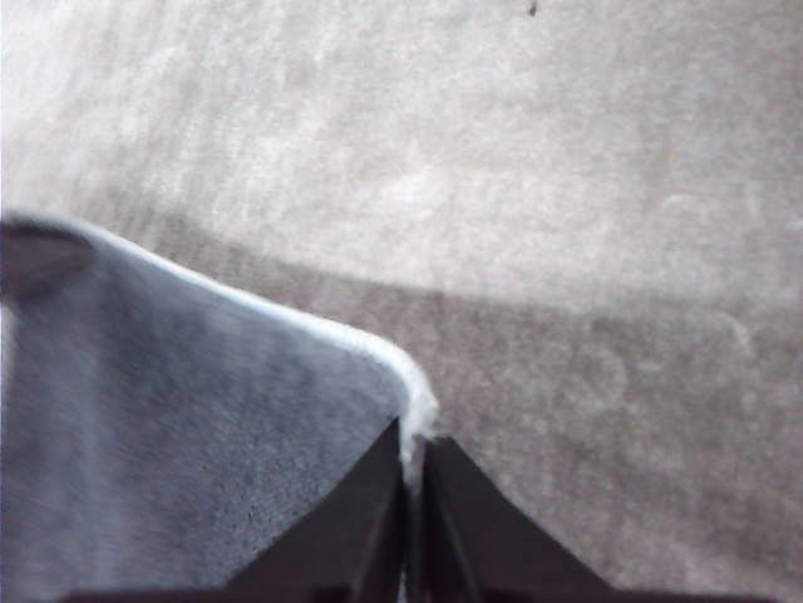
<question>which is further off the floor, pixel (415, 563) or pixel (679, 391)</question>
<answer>pixel (415, 563)</answer>
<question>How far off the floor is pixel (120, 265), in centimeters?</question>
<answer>2.7 centimetres</answer>
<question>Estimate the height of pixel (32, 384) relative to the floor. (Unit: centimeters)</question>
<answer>3.3 centimetres</answer>
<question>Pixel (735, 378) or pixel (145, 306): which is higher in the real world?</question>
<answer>pixel (145, 306)</answer>
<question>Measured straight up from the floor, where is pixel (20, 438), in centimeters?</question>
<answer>3.2 centimetres</answer>
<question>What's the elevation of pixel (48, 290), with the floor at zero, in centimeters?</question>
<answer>3.7 centimetres</answer>
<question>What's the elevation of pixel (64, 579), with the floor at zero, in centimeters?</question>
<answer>1.9 centimetres</answer>
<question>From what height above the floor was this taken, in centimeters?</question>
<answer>12.5 centimetres</answer>
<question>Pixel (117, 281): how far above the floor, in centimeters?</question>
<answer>2.7 centimetres</answer>
